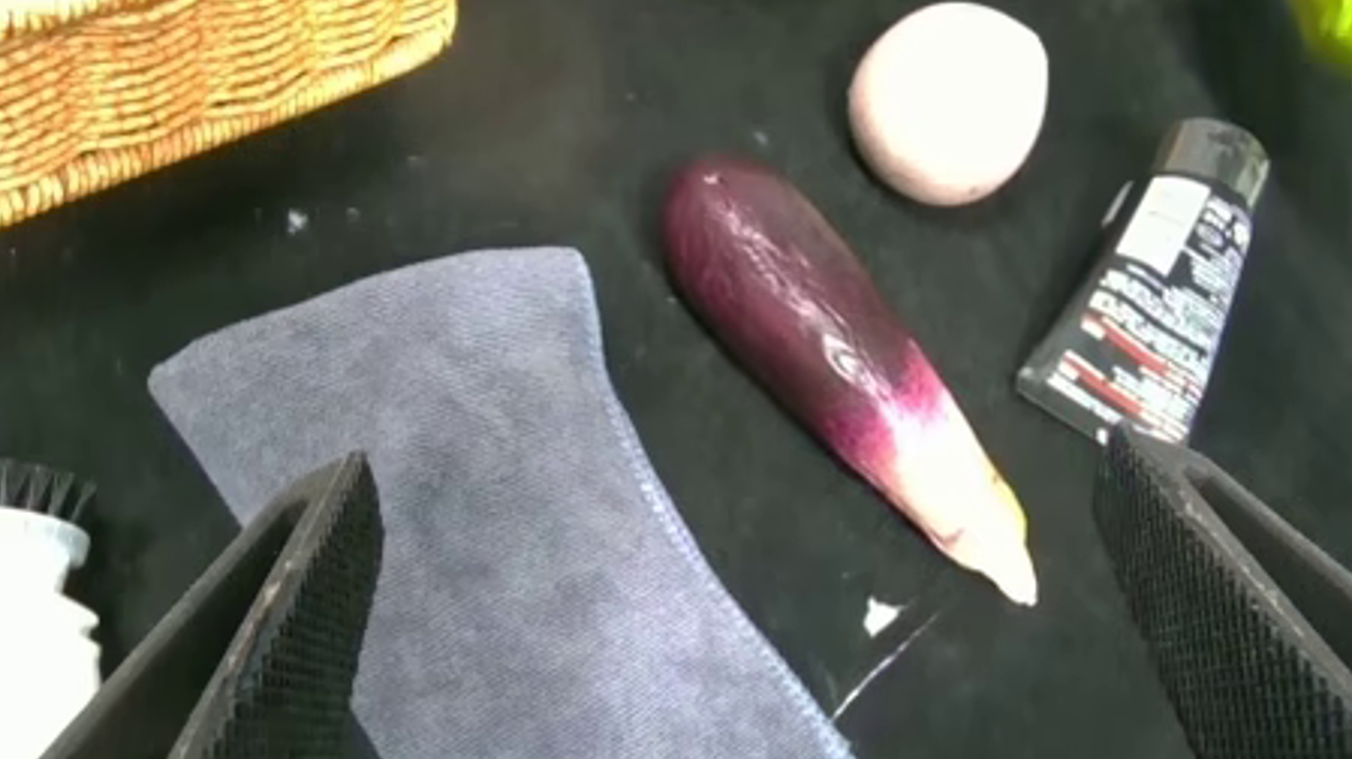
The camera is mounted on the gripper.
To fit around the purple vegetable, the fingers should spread 1.6 in.
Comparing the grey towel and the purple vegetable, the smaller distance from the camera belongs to the grey towel.
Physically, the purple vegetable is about 6.8 in in length.
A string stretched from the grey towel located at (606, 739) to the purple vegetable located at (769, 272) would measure 5.5 in.
